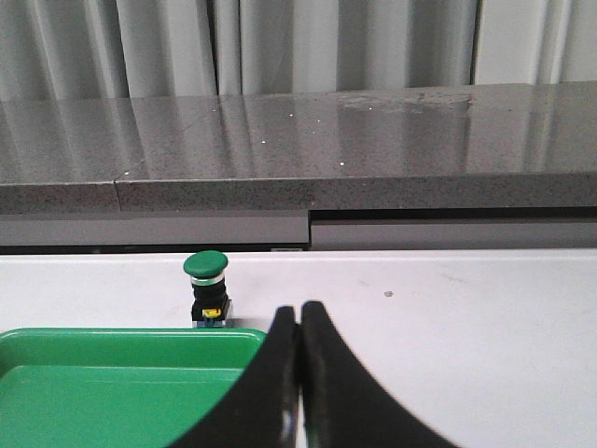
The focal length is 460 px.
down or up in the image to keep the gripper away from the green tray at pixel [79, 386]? up
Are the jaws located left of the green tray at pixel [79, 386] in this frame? No.
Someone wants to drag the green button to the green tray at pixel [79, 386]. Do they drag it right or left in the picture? left
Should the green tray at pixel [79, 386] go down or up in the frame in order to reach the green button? up
